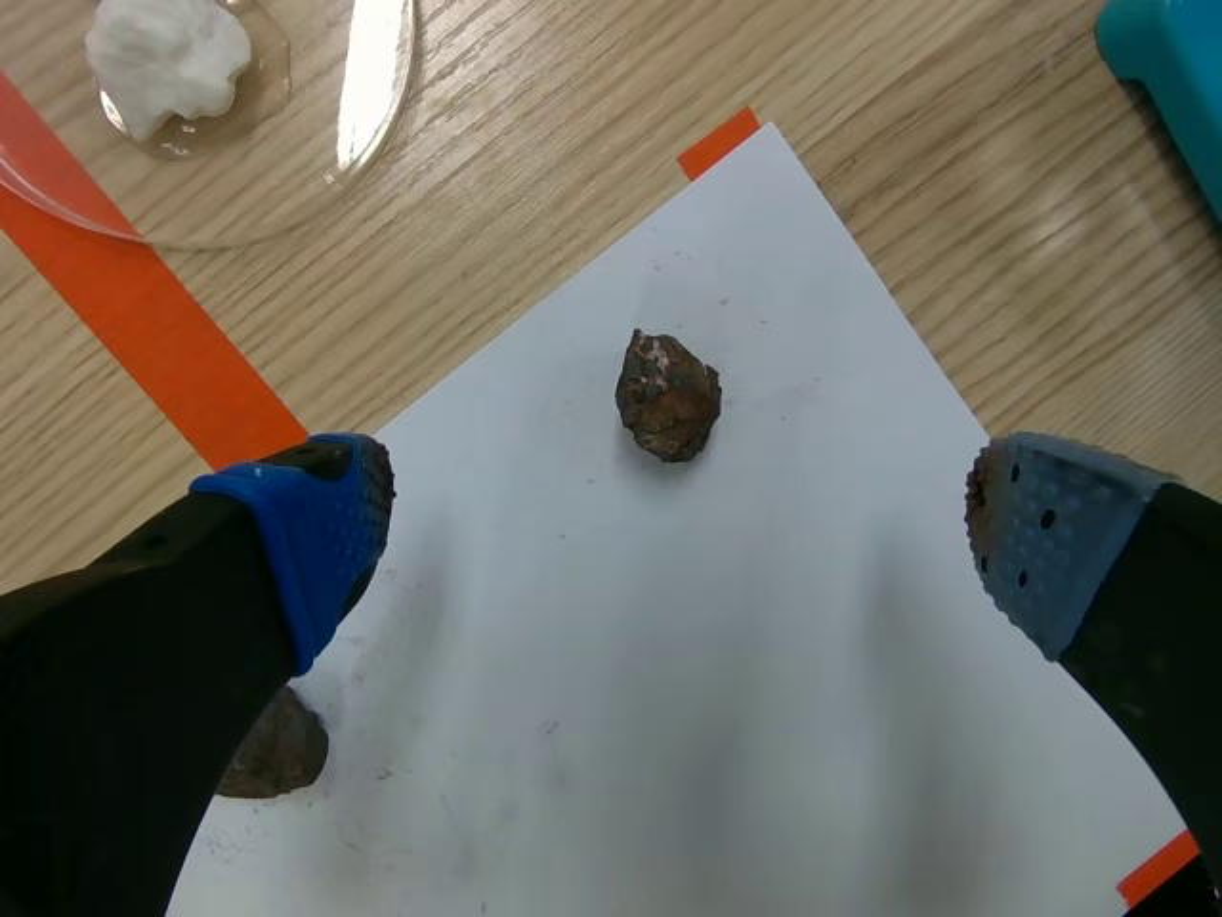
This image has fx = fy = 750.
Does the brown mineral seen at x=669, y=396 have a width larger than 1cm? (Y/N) Y
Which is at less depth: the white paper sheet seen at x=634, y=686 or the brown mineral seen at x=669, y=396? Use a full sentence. For the white paper sheet seen at x=634, y=686 versus the brown mineral seen at x=669, y=396, closer to the camera is the brown mineral.
